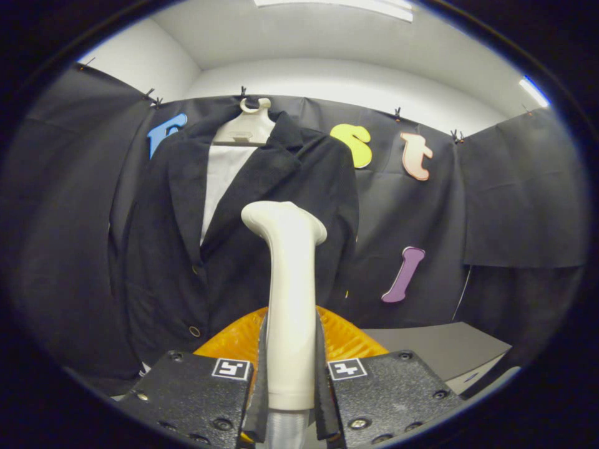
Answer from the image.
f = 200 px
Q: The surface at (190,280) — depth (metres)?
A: 0.265 meters
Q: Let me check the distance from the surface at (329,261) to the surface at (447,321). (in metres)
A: 1.003 meters
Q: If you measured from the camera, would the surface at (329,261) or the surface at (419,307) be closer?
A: The surface at (329,261)
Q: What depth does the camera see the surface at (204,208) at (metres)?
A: 0.288 meters
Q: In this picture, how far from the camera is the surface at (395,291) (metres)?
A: 0.779 meters
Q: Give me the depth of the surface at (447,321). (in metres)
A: 0.713 meters
